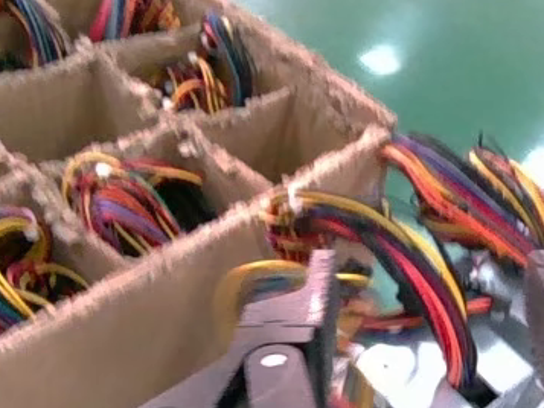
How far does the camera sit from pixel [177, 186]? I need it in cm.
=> 40.0
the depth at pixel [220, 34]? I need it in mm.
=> 443
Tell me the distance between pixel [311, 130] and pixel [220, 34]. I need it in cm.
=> 8.4
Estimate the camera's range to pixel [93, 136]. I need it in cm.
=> 47.6
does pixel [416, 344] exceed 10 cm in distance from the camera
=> Yes.
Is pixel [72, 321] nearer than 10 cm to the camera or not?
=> No.
